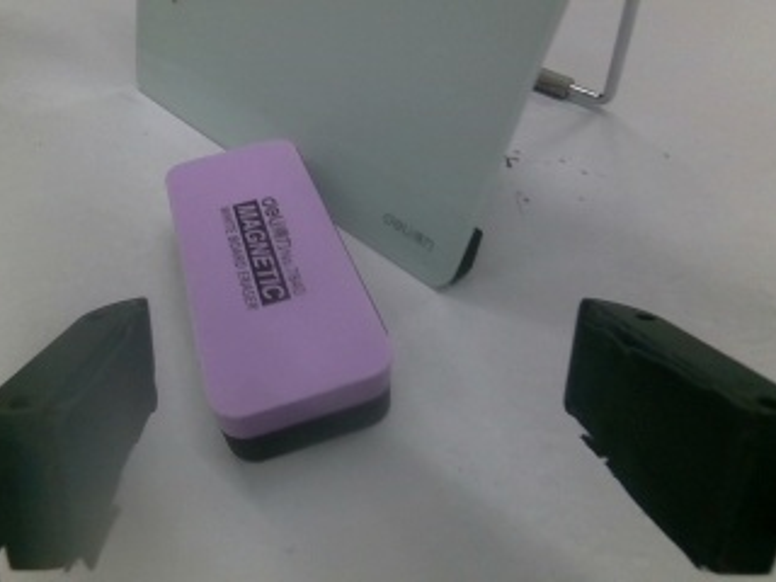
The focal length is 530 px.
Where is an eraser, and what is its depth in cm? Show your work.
Position in the image: (292, 345)
Edges: (191, 321), (354, 272)
Apparent size = √((354 − 191)² + (321 − 272)²) = 170 px
True size ≈ 4.8 cm
Distance = focal length × true size / apparent size = 530 × 4.8 / 170 = 15.0 cm
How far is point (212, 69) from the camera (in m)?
0.236
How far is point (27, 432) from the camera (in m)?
0.063
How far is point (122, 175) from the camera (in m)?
0.241
